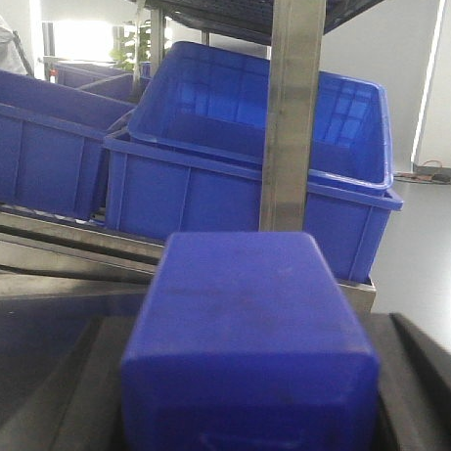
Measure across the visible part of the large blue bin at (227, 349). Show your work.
Actual size ≈ 3.7 cm
Opposite edges: (126, 349), (373, 349)
Size in the image = 373 - 126 = 247 px
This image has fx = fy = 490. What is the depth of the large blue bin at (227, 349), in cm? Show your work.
Depth = focal length × actual size / size in the image = 490 × 3.7 / 247 = 7.3 cm
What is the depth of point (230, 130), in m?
1.02
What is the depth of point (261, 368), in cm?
7.2
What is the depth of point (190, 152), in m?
0.76
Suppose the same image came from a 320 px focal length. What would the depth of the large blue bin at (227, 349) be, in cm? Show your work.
Depth = focal length × actual size / size in the image = 320 × 3.7 / 247 = 4.8 cm
